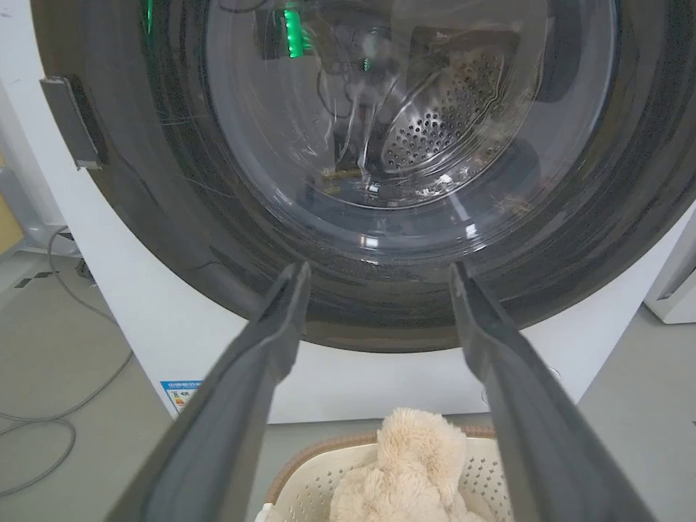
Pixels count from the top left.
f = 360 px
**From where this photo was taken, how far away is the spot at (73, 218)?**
About 13.1 inches.

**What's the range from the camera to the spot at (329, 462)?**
About 15.1 inches.

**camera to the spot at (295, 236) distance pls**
About 13.3 inches.

